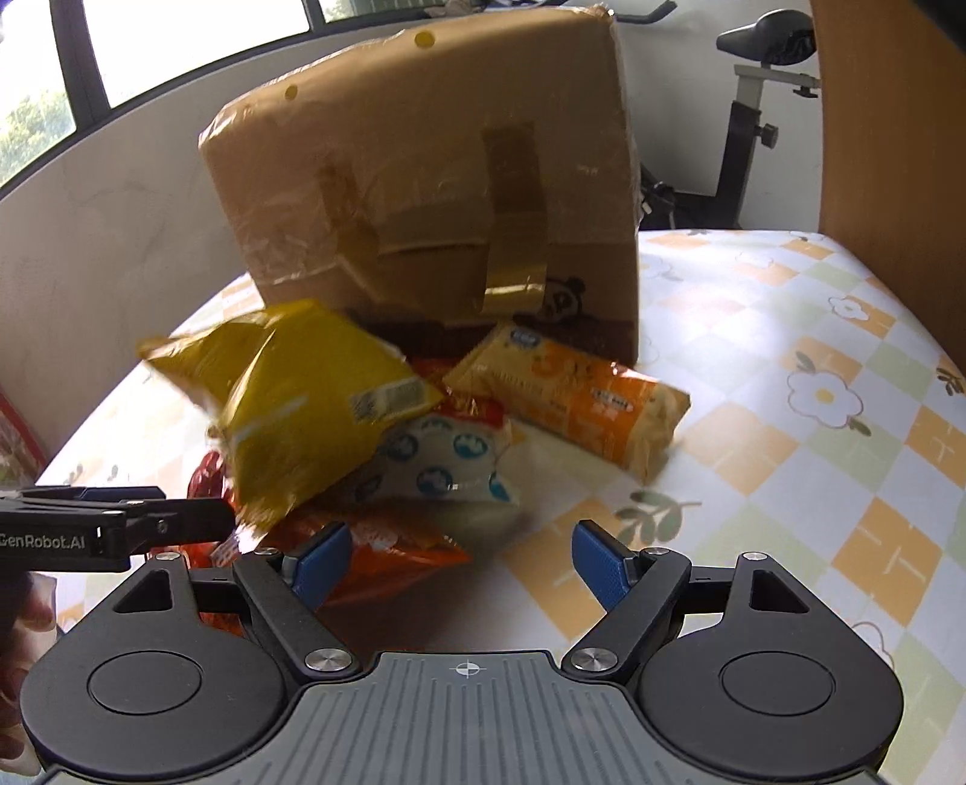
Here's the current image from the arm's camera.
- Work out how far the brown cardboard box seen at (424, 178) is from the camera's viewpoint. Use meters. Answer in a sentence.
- The camera sees the brown cardboard box seen at (424, 178) at a depth of 0.235 meters.
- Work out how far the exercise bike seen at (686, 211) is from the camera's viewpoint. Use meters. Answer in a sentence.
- The camera sees the exercise bike seen at (686, 211) at a depth of 0.896 meters.
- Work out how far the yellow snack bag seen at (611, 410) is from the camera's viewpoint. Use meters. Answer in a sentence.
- The camera sees the yellow snack bag seen at (611, 410) at a depth of 0.221 meters.
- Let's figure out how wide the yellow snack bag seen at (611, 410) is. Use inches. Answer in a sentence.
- The estimated width of the yellow snack bag seen at (611, 410) is 1.8 inches.
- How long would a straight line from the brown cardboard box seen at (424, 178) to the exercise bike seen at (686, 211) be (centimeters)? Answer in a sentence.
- distance from the brown cardboard box seen at (424, 178) to the exercise bike seen at (686, 211) is roughly 92.2 centimeters
